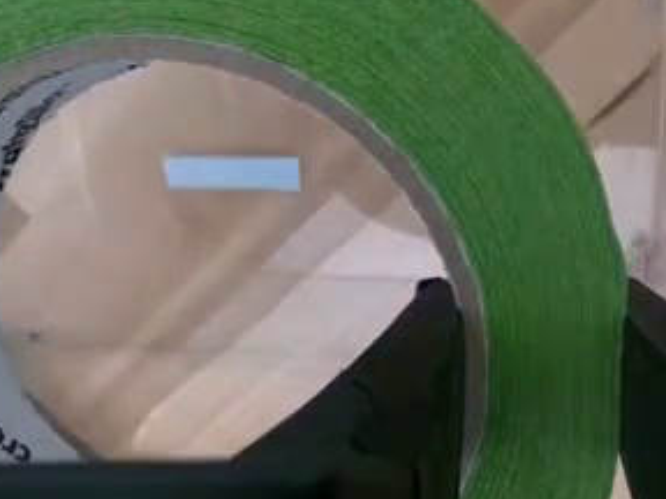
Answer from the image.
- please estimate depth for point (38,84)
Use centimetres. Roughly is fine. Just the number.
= 11
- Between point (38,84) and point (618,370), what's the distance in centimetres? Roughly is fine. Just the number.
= 9
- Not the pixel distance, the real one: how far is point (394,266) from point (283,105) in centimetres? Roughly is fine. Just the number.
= 5
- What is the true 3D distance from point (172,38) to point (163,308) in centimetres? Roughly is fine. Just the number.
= 16
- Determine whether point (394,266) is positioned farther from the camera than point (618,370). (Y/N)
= Y.
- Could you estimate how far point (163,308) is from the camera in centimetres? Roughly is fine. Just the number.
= 25
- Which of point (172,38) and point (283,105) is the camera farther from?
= point (283,105)
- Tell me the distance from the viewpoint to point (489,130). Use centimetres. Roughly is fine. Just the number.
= 9
